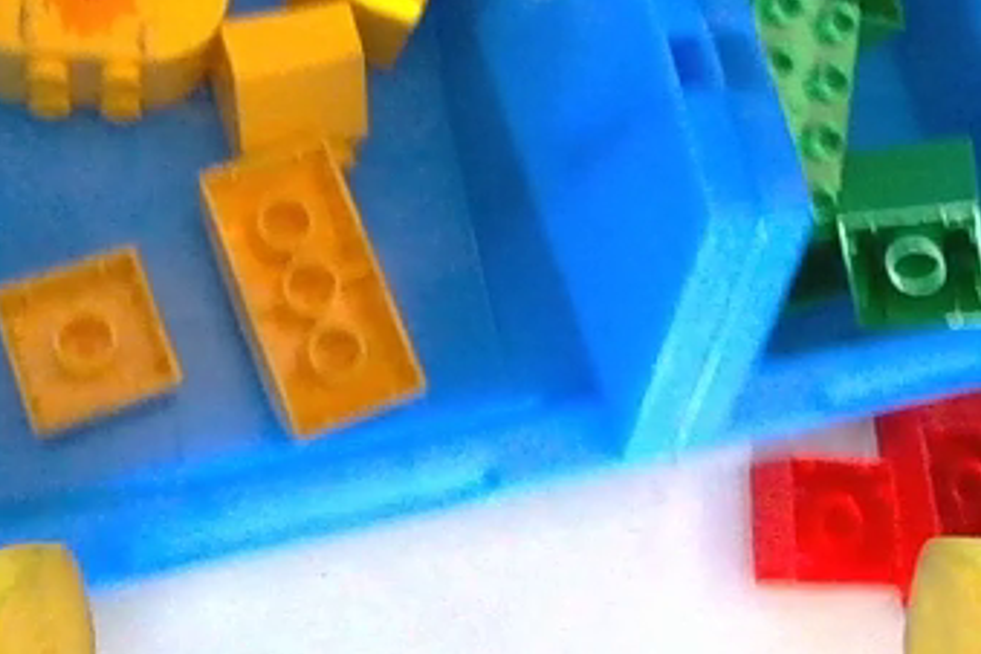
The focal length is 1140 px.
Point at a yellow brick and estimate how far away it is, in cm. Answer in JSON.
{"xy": [308, 282], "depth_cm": 25.8}
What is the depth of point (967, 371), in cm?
27.1
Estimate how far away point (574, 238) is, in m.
0.242
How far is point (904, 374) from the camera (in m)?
0.263
